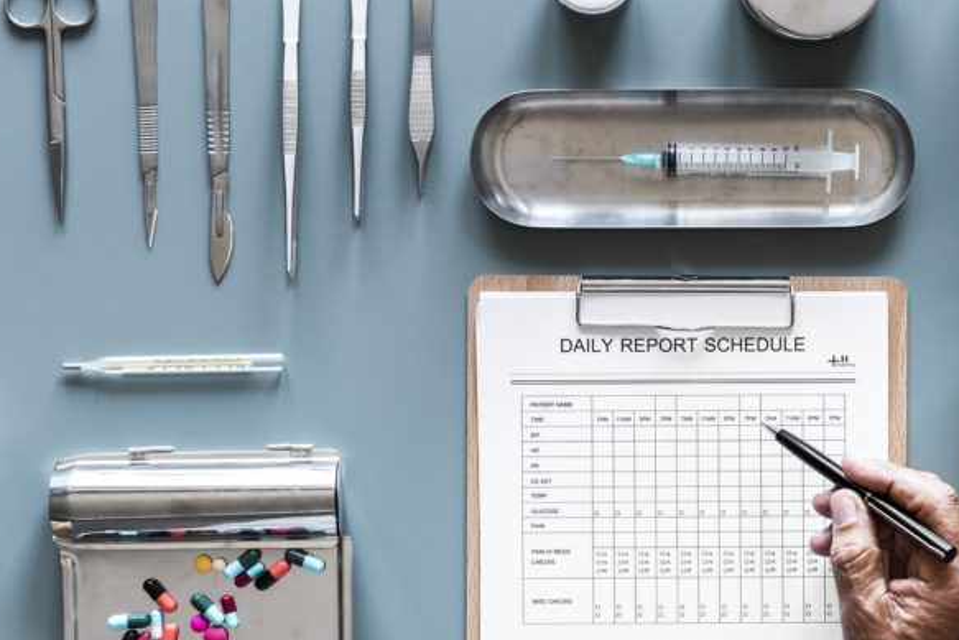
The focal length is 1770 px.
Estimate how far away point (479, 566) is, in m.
0.888
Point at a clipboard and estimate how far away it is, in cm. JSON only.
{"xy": [660, 316], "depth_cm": 88.6}
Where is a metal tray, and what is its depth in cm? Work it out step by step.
Position in the image: (686, 119)
Endpoints: (471, 160), (908, 157)
Size in pixels = √((908 - 471)² + (160 - 157)²) = 437 px
Actual size ≈ 21.9 cm
Distance = focal length · actual size / size in pixels = 1770 · 21.9 / 437 = 88.7 cm
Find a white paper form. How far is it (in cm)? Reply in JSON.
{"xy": [671, 575], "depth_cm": 88.9}
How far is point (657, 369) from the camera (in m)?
0.888
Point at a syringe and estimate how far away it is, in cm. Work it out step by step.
Position in the image: (741, 162)
Endpoints: (555, 158), (859, 162)
Size in pixels = √((859 - 555)² + (162 - 158)²) = 304 px
Actual size ≈ 15.1 cm
Distance = focal length · actual size / size in pixels = 1770 · 15.1 / 304 = 87.9 cm
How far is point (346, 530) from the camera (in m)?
0.881
